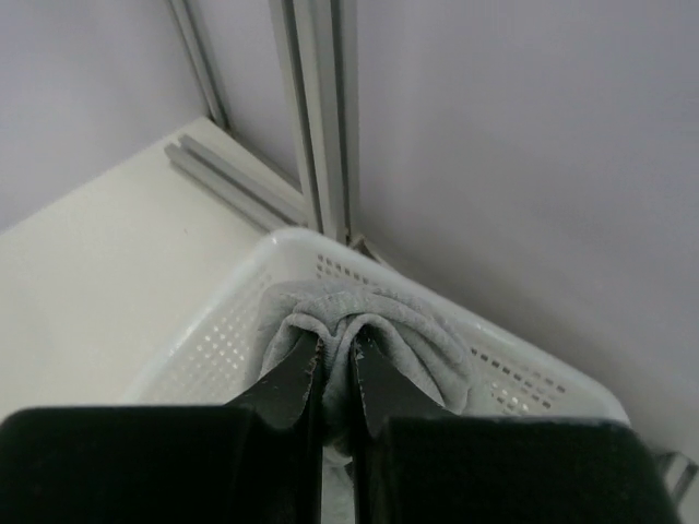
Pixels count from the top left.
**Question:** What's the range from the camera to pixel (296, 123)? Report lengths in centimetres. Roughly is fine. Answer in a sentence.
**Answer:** From the lens, pixel (296, 123) is about 32 centimetres away.

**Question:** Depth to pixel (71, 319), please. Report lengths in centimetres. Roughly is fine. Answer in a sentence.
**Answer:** The distance between the lens and pixel (71, 319) is 50 centimetres.

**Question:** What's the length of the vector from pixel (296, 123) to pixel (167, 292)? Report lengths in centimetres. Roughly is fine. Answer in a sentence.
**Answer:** The 3D distance between pixel (296, 123) and pixel (167, 292) comes to 30 centimetres.

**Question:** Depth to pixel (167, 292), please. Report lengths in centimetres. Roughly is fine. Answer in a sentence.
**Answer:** Pixel (167, 292) appears at a camera distance of 51 centimetres.

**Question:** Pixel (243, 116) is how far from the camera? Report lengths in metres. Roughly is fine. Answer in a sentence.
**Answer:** In camera coordinates, pixel (243, 116) has a depth of 0.64 metres.

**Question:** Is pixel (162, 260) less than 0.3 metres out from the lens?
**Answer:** No

